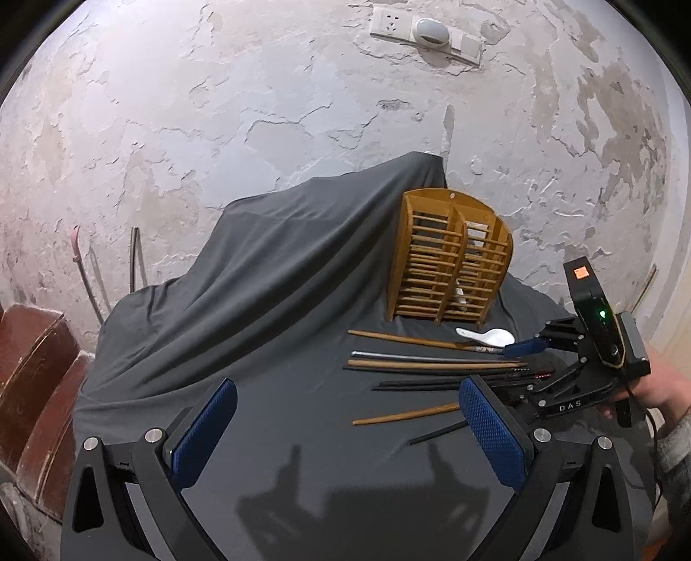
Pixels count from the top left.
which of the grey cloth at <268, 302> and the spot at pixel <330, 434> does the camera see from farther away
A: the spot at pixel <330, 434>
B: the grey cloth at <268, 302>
B
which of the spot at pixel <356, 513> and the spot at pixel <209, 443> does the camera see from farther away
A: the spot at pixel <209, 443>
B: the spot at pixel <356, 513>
B
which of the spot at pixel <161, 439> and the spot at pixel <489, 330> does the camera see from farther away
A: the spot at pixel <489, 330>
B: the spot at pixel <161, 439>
A
